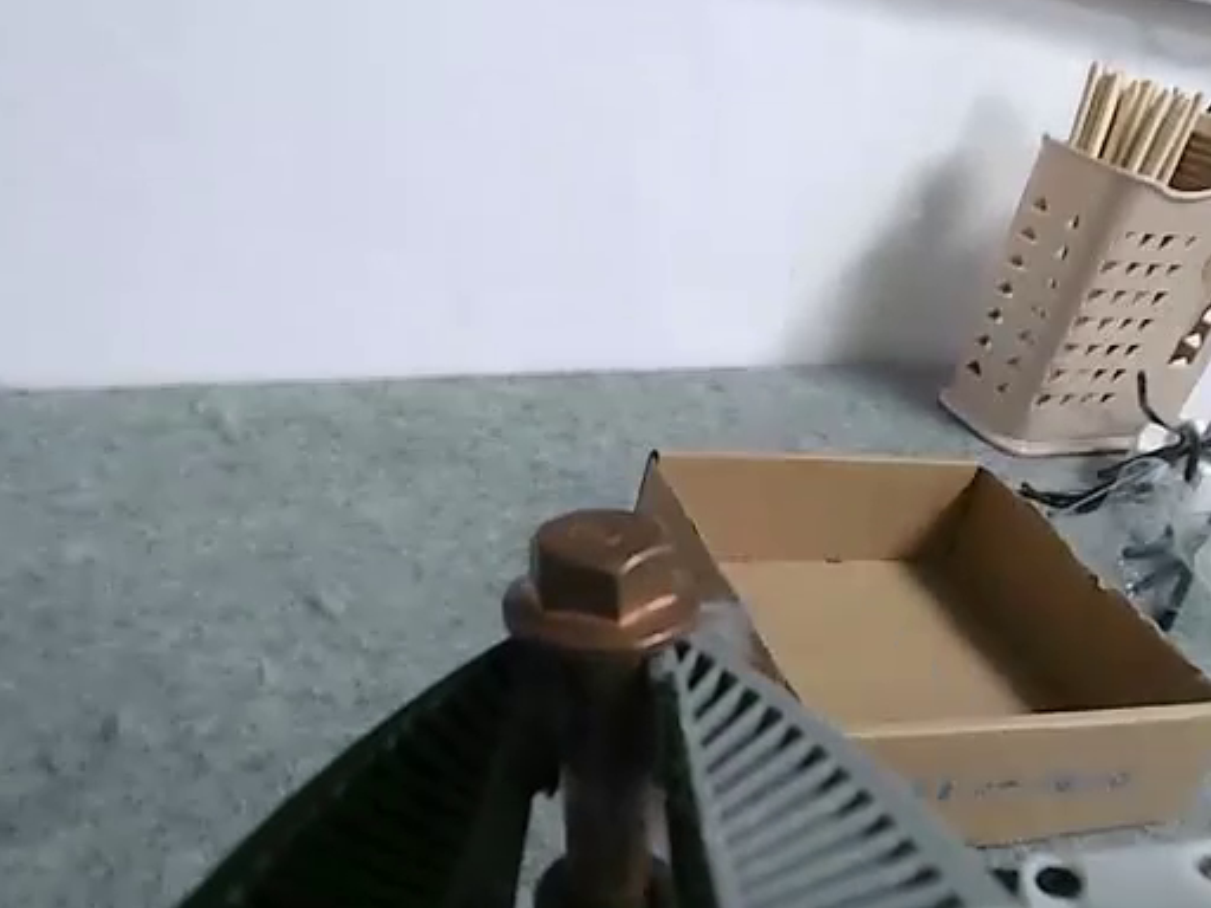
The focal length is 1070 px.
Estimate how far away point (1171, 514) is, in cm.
54.3
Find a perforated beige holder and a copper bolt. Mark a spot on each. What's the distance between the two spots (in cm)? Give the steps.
Perforated beige holder: at (1143, 268), depth ≈ 55.9 cm
Copper bolt: at (599, 587), depth ≈ 11.1 cm
Difference in the image plane ≈ 29.6 cm
Depth difference = 55.9 - 11.1 = 44.8 cm
Total distance = √(difference in the image plane² + depth difference²) = √(29.6² + 44.8²) = 53.7 cm
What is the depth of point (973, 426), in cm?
60.7
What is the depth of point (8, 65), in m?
0.37
